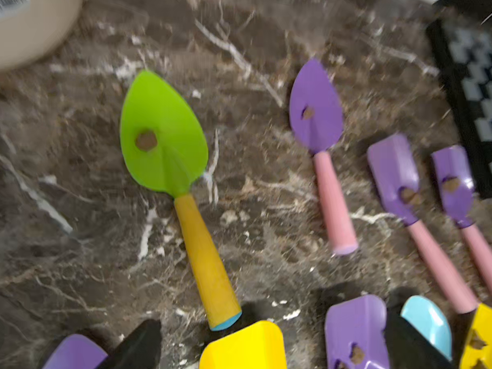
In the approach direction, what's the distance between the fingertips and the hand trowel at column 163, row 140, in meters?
0.174
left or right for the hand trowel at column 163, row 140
left
